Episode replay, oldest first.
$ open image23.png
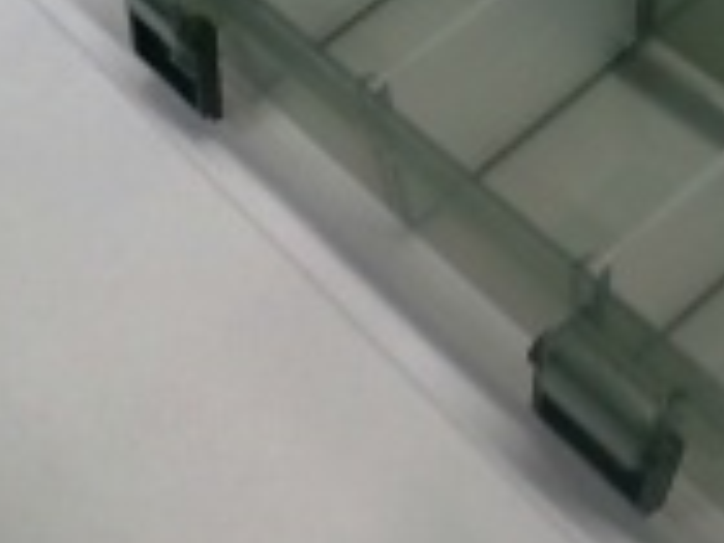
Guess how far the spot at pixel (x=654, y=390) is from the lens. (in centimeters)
15.6 cm.
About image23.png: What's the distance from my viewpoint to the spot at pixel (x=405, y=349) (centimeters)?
20.6 cm.
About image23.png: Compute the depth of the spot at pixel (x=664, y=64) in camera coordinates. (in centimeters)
22.5 cm.
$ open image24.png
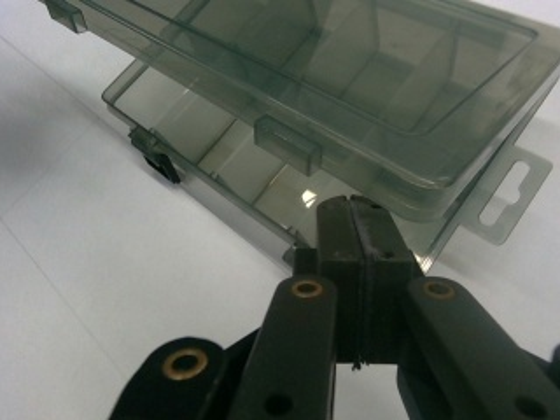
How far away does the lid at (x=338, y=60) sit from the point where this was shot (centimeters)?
20.2 cm.
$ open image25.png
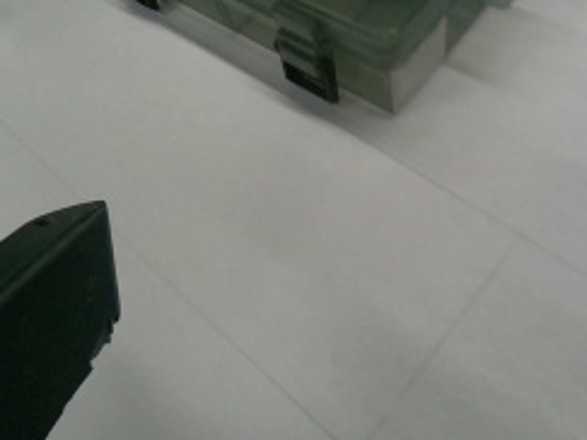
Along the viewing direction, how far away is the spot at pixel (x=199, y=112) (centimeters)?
23.9 cm.
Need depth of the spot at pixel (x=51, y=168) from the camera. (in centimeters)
24.7 cm.
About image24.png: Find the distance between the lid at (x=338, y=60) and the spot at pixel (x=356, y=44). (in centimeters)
1.6 cm.
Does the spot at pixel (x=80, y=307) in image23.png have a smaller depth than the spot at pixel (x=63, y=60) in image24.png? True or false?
True.
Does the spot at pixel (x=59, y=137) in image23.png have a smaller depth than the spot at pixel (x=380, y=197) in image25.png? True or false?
False.
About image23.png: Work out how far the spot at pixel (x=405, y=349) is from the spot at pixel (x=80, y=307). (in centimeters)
6.6 cm.
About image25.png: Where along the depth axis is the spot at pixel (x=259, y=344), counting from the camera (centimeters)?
18.8 cm.
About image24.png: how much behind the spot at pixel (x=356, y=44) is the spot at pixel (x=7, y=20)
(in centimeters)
15.5 cm.
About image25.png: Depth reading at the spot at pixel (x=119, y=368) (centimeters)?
19.8 cm.
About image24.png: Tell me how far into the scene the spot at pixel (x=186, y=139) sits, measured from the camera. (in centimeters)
22.0 cm.
